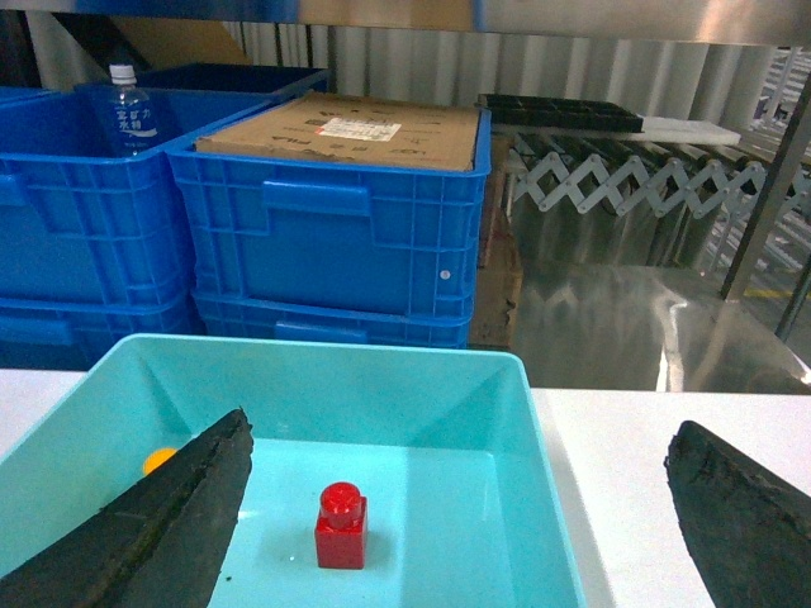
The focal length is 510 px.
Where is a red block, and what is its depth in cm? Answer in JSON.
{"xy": [341, 525], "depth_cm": 32.3}
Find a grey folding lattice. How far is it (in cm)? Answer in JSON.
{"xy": [632, 177], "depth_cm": 137.0}
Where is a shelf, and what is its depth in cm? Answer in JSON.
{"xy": [767, 190], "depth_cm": 114.0}
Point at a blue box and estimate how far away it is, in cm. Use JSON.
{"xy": [317, 380], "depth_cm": 41.2}
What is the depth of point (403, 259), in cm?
51.5
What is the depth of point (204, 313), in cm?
57.5
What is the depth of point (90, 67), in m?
1.270
